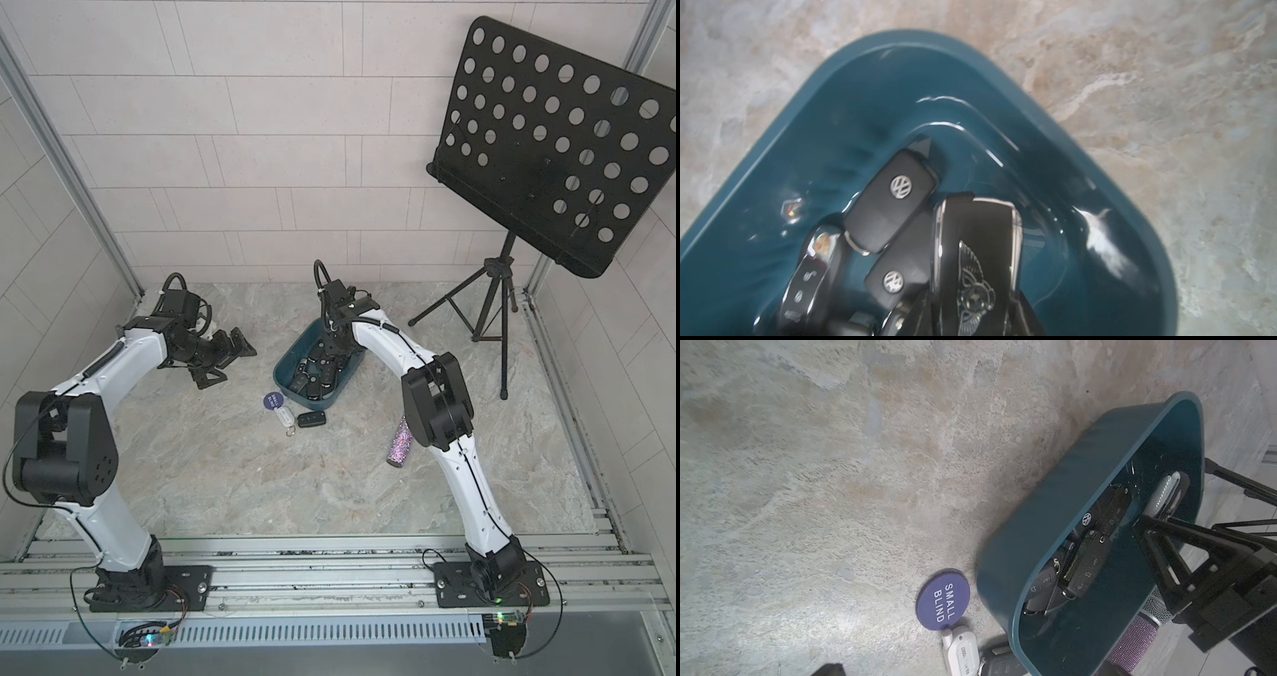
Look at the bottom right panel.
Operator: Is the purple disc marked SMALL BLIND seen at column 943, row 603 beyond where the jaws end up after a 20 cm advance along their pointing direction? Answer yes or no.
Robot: no
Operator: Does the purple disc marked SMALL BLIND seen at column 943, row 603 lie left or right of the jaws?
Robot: left
